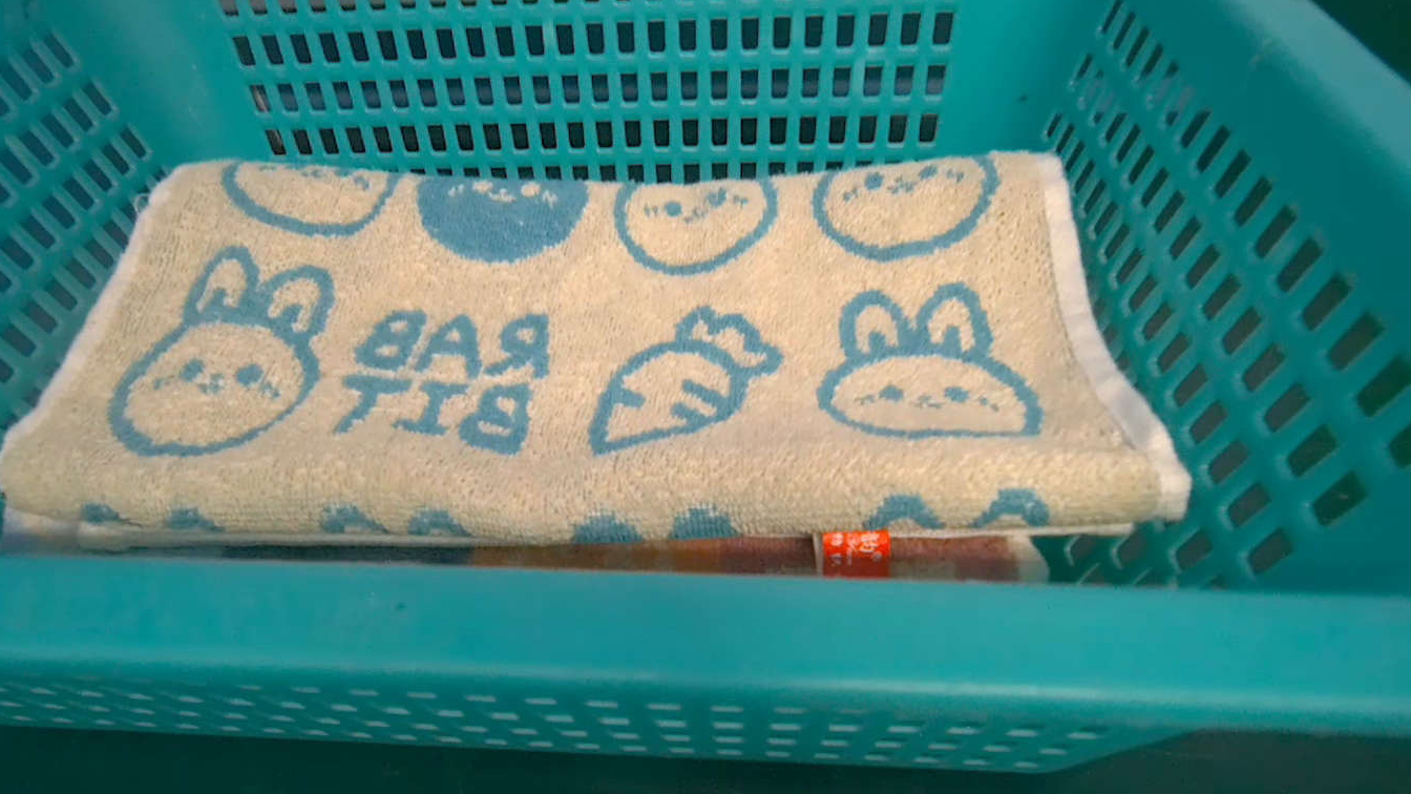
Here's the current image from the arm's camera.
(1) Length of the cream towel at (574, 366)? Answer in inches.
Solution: Approximately 10.5 inches.
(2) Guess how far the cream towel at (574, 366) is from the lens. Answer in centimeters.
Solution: I'd say 18.4 centimeters.
